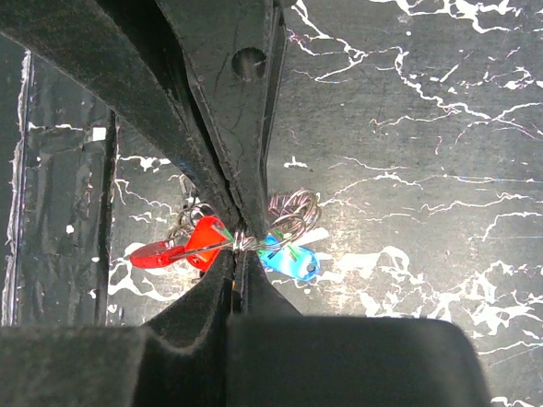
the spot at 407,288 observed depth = 283 millimetres
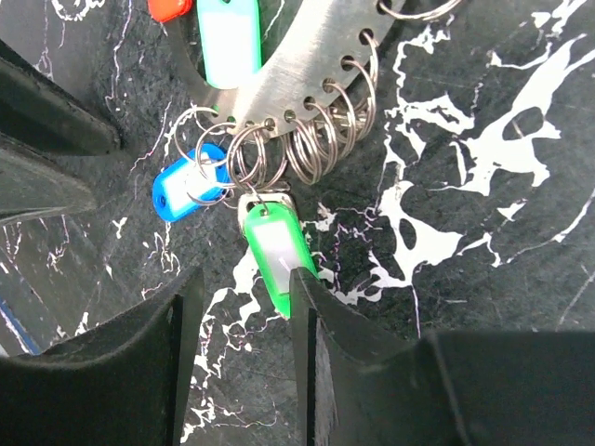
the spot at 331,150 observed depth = 128 millimetres
